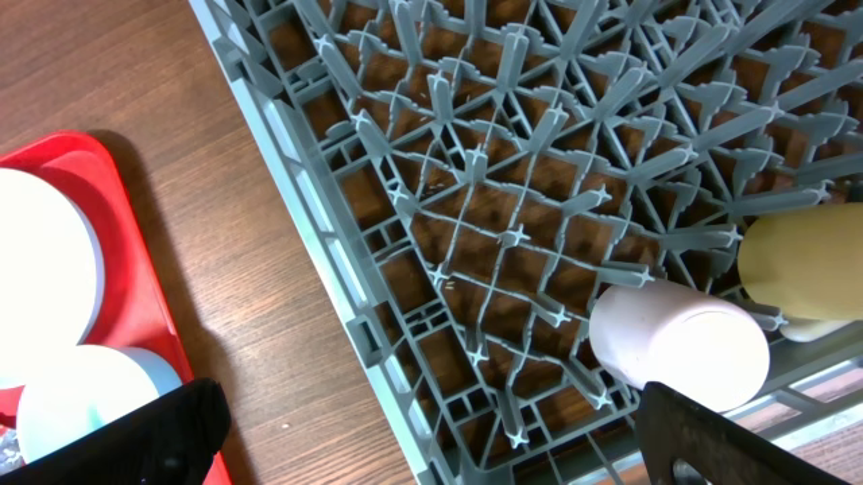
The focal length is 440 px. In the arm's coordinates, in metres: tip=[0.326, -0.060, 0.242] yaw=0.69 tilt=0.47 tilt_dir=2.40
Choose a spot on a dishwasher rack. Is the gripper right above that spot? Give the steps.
Dishwasher rack: at (445, 244)
Spot straight below the gripper: (450, 298)
Gap right in the image ≈ -0.004 m
Gap up in the image ≈ 0.041 m
Image right, in the arm's axes = (cos(yaw), sin(yaw)) = (cos(0.69), sin(0.69)) = (0.771, 0.637)
Image up, in the arm's axes = (-sin(yaw), cos(yaw)) = (-0.637, 0.771)
Move = gap right * image right + gap up * image up = -0.004 * (0.771, 0.637) + 0.041 * (-0.637, 0.771) = (-0.029, 0.029) m
Goal = tip + move = (0.326, -0.060) + (-0.029, 0.029) = (0.297, -0.031) m
Length of the move = sqrt((-0.029)^2 + 0.029^2) = 0.041 m
Lined up (within 0.02 m)? 0.041 >= 0.02, so no
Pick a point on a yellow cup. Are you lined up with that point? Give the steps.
Yellow cup: at (802, 263)
Spot straight below the gripper: (450, 298)
Gap right in the image ≈ 0.203 m
Gap up in the image ≈ 0.028 m
Image right, in the arm's axes = (cos(yaw), sin(yaw)) = (cos(0.69), sin(0.69)) = (0.771, 0.637)
Image up, in the arm's axes = (-sin(yaw), cos(yaw)) = (-0.637, 0.771)
Move = gap right * image right + gap up * image up = 0.203 * (0.771, 0.637) + 0.028 * (-0.637, 0.771) = (0.139, 0.151) m
Goal = tip + move = (0.326, -0.060) + (0.139, 0.151) = (0.465, 0.091) m
Length of the move = sqrt(0.139^2 + 0.151^2) = 0.205 m
Lined up (within 0.02 m)? 0.205 >= 0.02, so no
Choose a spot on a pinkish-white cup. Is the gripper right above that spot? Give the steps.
Pinkish-white cup: at (680, 344)
Spot straight below the gripper: (450, 298)
Gap right in the image ≈ 0.116 m
Gap up in the image ≈ -0.012 m
Image right, in the arm's axes = (cos(yaw), sin(yaw)) = (cos(0.69), sin(0.69)) = (0.771, 0.637)
Image up, in the arm's axes = (-sin(yaw), cos(yaw)) = (-0.637, 0.771)
Move = gap right * image right + gap up * image up = 0.116 * (0.771, 0.637) + (-0.012) * (-0.637, 0.771) = (0.097, 0.065) m
Goal = tip + move = (0.326, -0.060) + (0.097, 0.065) = (0.423, 0.005) m
Length of the move = sqrt(0.097^2 + 0.065^2) = 0.117 m
Lined up (within 0.02 m)? 0.117 >= 0.02, so no
